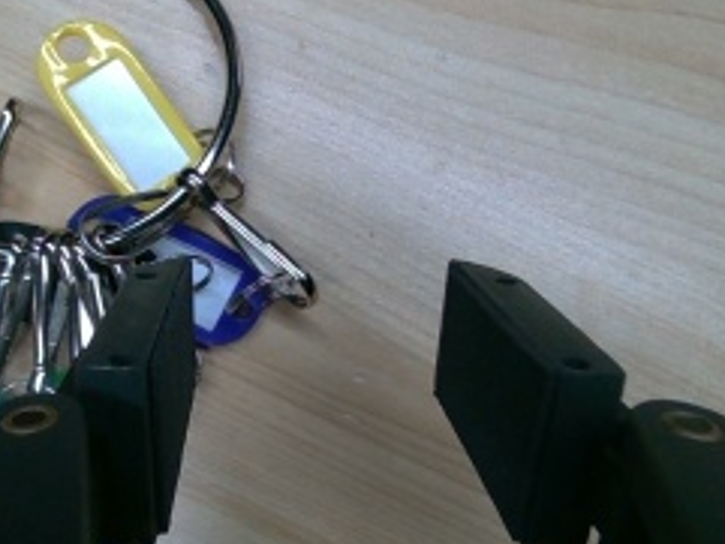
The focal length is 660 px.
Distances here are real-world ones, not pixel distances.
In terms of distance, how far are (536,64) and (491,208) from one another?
3.7cm

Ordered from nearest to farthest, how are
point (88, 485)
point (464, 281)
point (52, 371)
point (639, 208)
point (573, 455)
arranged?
1. point (88, 485)
2. point (573, 455)
3. point (464, 281)
4. point (52, 371)
5. point (639, 208)

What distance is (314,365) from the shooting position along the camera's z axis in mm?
142

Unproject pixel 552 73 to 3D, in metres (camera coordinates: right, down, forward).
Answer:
(0.043, -0.046, 0.162)

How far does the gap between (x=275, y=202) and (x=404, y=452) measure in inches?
2.42

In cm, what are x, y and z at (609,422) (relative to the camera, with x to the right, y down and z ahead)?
(2.7, 1.7, 7.8)

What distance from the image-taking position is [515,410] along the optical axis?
0.084 meters

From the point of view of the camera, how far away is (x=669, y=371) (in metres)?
0.152

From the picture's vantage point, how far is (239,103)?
5.94 inches

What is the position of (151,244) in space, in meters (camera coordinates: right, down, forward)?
(-0.046, -0.006, 0.139)

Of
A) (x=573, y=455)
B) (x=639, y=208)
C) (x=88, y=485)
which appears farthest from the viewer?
(x=639, y=208)

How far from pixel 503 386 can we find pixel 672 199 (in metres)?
0.094

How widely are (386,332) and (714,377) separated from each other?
0.233 feet

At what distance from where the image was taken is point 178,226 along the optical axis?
0.461 ft

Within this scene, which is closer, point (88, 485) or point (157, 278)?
point (88, 485)

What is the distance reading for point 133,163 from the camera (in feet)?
0.447

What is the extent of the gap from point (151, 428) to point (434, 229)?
0.093 metres

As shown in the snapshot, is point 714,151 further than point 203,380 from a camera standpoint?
Yes

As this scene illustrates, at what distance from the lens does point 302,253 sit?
5.76 inches

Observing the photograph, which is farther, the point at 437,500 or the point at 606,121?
the point at 606,121

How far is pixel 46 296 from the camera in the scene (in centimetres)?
12.4

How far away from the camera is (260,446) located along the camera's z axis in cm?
13.8

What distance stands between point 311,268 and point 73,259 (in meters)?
0.051
